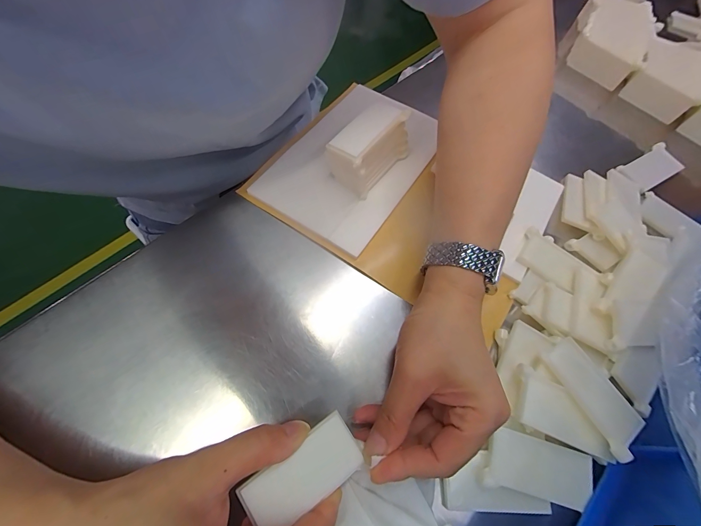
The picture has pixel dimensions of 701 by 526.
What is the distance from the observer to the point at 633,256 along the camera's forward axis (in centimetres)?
27.8

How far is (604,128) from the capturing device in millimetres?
450

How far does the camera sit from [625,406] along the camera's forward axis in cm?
22.8

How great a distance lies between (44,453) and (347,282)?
455mm

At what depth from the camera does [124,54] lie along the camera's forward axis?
0.567 feet

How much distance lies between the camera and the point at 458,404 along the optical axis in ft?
0.602

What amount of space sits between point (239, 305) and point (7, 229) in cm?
57.2

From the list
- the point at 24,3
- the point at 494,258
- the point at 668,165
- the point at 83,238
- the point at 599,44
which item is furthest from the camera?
the point at 83,238

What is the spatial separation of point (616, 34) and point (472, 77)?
371 mm

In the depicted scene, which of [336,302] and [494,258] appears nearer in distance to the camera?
[494,258]

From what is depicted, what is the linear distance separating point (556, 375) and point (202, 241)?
537mm

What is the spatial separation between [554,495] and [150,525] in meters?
0.246

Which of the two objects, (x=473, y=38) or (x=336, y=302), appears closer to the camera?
(x=473, y=38)

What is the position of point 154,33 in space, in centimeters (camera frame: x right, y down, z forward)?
(-11.0, -12.8, 17.4)

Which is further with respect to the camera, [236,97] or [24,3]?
[236,97]

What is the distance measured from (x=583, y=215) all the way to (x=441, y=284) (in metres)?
0.206

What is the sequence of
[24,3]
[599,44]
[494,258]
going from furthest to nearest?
1. [599,44]
2. [494,258]
3. [24,3]

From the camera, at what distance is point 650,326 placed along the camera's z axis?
23.9 centimetres

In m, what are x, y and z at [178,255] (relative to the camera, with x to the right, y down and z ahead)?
(-0.294, -0.012, 0.526)

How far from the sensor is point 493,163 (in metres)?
0.232

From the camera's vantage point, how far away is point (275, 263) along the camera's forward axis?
1.941 ft

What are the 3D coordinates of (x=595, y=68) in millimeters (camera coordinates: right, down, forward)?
(338, -268, 438)

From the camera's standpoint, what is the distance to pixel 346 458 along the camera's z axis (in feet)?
0.648
